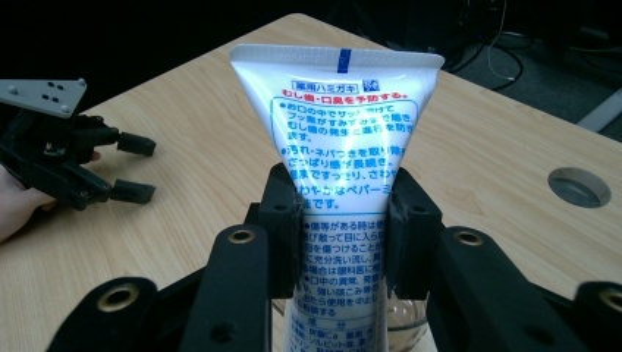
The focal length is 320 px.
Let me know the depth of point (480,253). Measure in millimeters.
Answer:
Approx. 67 mm
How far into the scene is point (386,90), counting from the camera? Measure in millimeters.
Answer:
Approx. 91 mm
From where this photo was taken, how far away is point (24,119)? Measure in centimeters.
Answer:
Approx. 27.6 cm
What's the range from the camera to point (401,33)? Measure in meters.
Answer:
Approx. 1.361 m
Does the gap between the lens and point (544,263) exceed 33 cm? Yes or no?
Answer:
No
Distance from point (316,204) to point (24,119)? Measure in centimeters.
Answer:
Approx. 32.1 cm
